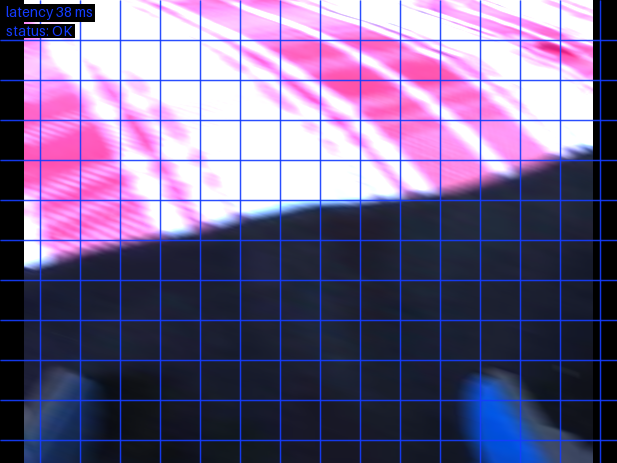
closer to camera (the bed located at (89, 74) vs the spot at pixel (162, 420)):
The spot at pixel (162, 420)
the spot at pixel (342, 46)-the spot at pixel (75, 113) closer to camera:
The spot at pixel (75, 113)
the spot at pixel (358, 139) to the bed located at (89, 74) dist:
13.7 cm
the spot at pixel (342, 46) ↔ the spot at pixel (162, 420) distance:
23.4 cm
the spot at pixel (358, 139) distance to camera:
21.3 cm
